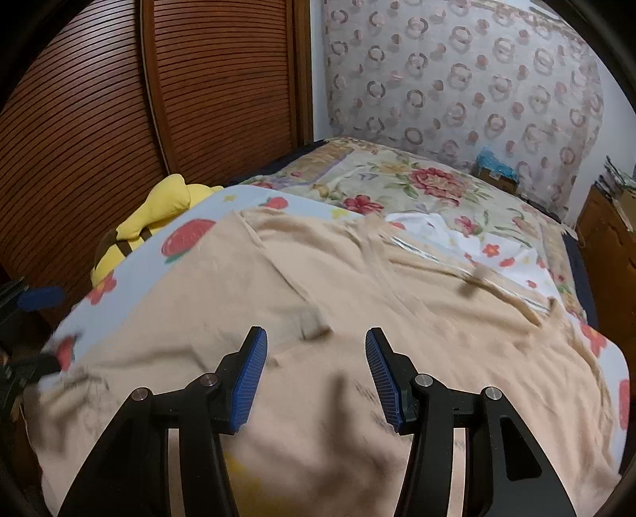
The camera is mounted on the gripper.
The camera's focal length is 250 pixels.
What distance separates the spot at pixel (317, 415) from the camera? [inches] Digits only. -> 5.2
What distance separates the spot at pixel (269, 463) from the camera? [inches] Digits only. -> 4.3
What distance separates the spot at pixel (170, 215) from the camera? [inches] Digits only. -> 17.4
What distance separates the spot at pixel (131, 273) from the camera? [inches] Digits only. -> 8.6
What distance separates the spot at pixel (464, 165) from the camera? [inches] Digits only. -> 57.4
What distance separates the spot at pixel (252, 412) from the camera? [inches] Digits only. -> 5.2
Distance, the spot at pixel (252, 412) to the spot at pixel (464, 165)? [inches] Digits only. -> 76.1
